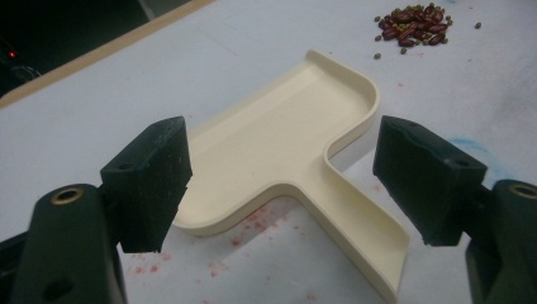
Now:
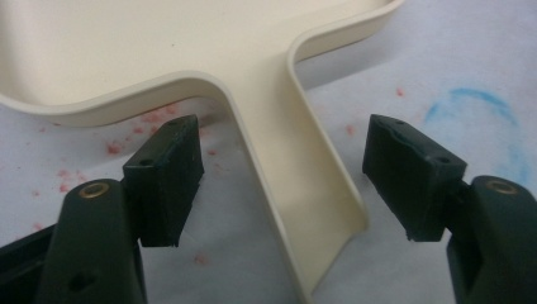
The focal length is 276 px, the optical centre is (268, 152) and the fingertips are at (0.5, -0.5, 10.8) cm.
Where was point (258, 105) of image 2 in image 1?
[315, 190]
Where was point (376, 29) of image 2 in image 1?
[370, 125]
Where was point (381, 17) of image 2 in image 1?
[370, 117]
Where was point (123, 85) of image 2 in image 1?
[231, 203]
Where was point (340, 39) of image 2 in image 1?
[350, 138]
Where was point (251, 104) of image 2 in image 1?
[311, 191]
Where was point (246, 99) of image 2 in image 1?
[308, 186]
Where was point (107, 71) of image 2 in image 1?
[219, 198]
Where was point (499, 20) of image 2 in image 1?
[445, 96]
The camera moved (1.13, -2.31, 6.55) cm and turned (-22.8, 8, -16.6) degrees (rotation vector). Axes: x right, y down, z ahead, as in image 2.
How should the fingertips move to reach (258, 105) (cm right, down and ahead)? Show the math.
Match in image 1: (315, 190)
Lens distortion: small
Corrected for the turn = (315, 190) rotated by (22.8, -8, 16.6) degrees = (280, 86)
Shift in x = 280 − 258 = 22 px
Pixels from centre = 280 − 268 = 12 px
Depth = (focal length × move right − pixels from centre × move ahead) / shift = (276 × 1.13 − 12 × 6.55) / 22 = (311.88 − 78.6) / 22 = 233.28 / 22 = 10.6 cm
Right of the camera = (x − centre x) × depth / focal length = (258 − 268) × 10.6 / 276 = -0.4 cm
Down from the camera = (y − centre y) × depth / focal length = (105 − 152) × 10.6 / 276 = -1.8 cm
From the fingertips = (right, down, depth) − fingertips = (-0.4, -1.8, 10.6) − (0.5, -0.5, 10.8) = (-0.9, -1.3, -0.2) cm
Between the fingers? maybe
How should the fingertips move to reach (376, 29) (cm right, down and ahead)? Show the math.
Match in image 1: (370, 125)
Lens distortion: small
Corrected for the turn = (370, 125) rotated by (22.8, -8, 16.6) degrees = (356, 37)
Shift in x = 356 − 376 = -20 px
Pixels from centre = 356 − 268 = 88 px
Depth = (focal length × move right − pixels from centre × move ahead) / shift = (276 × 1.13 − 88 × 6.55) / (-20) = (311.88 − 576.4) / (-20) = -264.52 / (-20) = 13.2 cm
Right of the camera = (x − centre x) × depth / focal length = (376 − 268) × 13.2 / 276 = 5.2 cm
Down from the camera = (y − centre y) × depth / focal length = (29 − 152) × 13.2 / 276 = -5.9 cm
From the fingertips = (right, down, depth) − fingertips = (5.2, -5.9, 13.2) − (0.5, -0.5, 10.8) = (4.7, -5.4, 2.4) cm
Between the fingers? no
